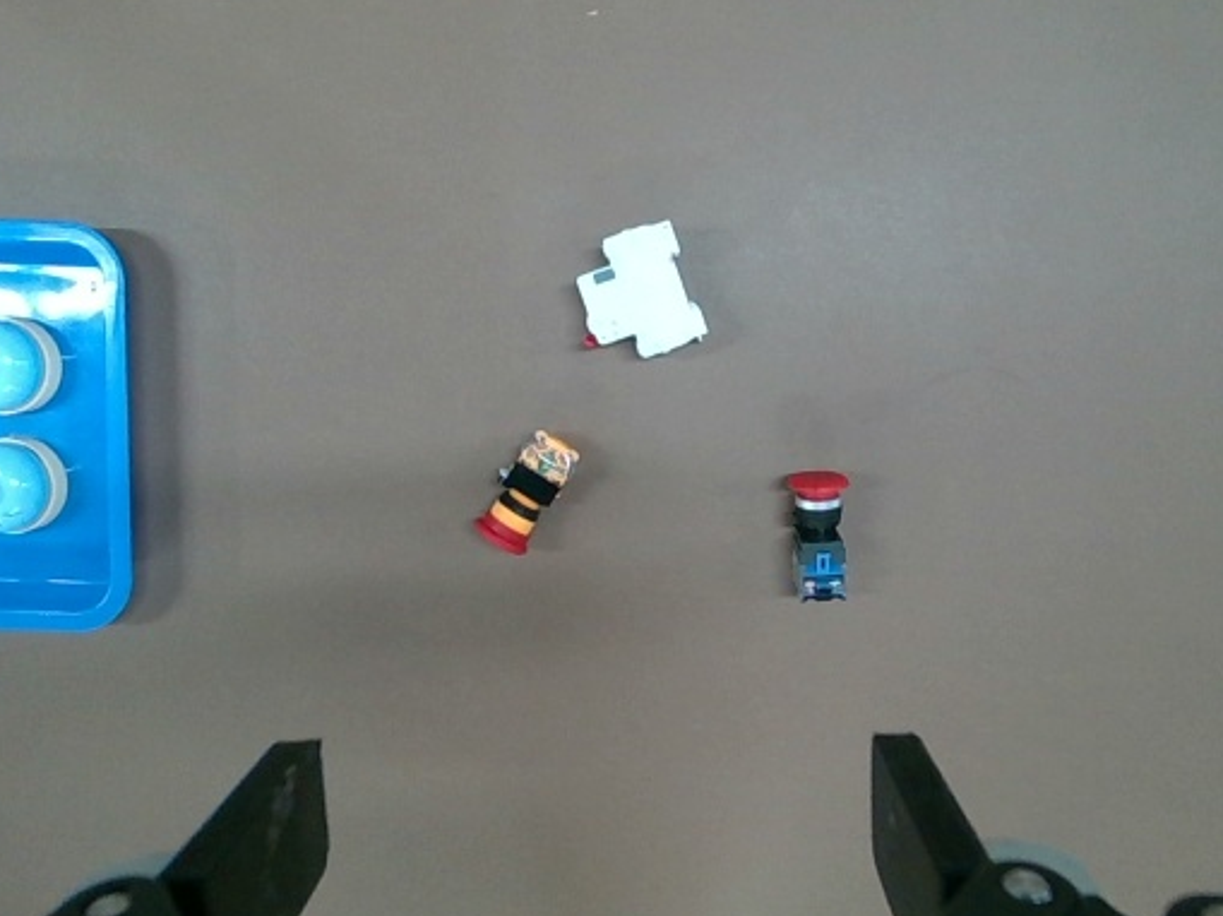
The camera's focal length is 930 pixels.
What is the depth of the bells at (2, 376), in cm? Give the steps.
Real size: about 6.0 cm
Edge pixels: (2, 320), (2, 414)
Apparent size = 414 - 320 = 94 px
Depth = focal length * real size / apparent size = 930 * 6.0 / 94 = 59.4 cm
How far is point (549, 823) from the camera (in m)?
0.639
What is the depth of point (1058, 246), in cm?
59.5
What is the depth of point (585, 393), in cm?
61.0
